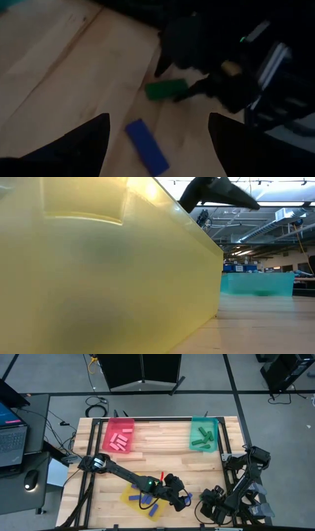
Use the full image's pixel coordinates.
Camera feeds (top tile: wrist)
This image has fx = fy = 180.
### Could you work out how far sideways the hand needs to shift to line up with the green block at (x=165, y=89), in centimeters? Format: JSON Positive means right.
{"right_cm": 2.8}

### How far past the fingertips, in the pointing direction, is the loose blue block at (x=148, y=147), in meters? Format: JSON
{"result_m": 0.104}

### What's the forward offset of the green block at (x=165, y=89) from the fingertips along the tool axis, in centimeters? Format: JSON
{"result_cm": 19.7}

